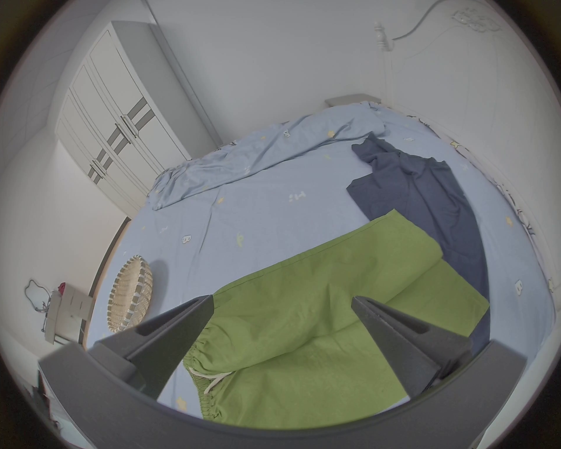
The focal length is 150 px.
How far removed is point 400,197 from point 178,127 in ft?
4.792

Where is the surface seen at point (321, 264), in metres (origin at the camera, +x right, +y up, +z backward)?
(0.079, -0.078, -0.285)

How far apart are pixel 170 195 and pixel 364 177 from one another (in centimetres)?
94.2

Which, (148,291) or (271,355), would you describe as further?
(148,291)

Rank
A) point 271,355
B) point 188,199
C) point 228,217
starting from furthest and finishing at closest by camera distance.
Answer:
point 188,199 → point 228,217 → point 271,355

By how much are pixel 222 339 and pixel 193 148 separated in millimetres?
1384

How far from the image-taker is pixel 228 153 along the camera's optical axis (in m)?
0.738

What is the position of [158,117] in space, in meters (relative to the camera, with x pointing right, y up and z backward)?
(-0.897, 0.790, -0.784)

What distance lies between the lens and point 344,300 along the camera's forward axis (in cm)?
21.3

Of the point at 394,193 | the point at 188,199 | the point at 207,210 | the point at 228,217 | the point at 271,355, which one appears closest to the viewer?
the point at 271,355

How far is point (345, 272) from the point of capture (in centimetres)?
24.1

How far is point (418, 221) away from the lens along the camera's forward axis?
25.8 cm

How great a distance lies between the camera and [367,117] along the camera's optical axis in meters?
0.527

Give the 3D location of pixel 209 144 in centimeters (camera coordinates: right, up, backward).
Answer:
(-71.4, 80.4, -134.0)

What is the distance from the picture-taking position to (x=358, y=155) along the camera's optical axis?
45.3cm

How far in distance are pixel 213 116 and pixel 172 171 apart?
2.523 feet

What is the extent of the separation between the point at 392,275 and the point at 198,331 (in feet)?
0.890

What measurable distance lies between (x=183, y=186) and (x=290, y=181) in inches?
23.23

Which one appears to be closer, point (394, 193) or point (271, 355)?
point (271, 355)

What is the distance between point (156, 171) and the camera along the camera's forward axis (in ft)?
3.750

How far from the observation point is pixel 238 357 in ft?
0.600

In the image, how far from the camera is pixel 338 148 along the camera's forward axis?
1.734 ft

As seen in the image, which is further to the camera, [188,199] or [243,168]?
[188,199]
